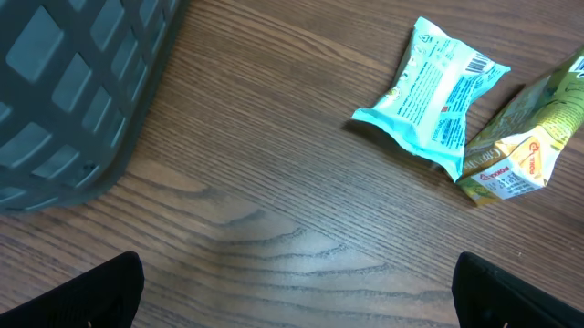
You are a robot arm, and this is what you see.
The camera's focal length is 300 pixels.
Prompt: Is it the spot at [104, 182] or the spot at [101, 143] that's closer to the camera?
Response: The spot at [101, 143].

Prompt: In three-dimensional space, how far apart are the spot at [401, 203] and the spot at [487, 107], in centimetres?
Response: 12.4 centimetres.

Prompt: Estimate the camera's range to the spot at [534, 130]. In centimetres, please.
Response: 17.4 centimetres.

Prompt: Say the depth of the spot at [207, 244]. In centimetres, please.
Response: 19.6 centimetres.

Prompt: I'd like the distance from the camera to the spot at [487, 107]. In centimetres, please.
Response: 25.4 centimetres.

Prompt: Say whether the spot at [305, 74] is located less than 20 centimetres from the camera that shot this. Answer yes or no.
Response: No.

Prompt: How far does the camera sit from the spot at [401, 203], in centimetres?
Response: 21.7 centimetres.

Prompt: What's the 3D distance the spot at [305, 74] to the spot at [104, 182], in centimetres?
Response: 16.8 centimetres.

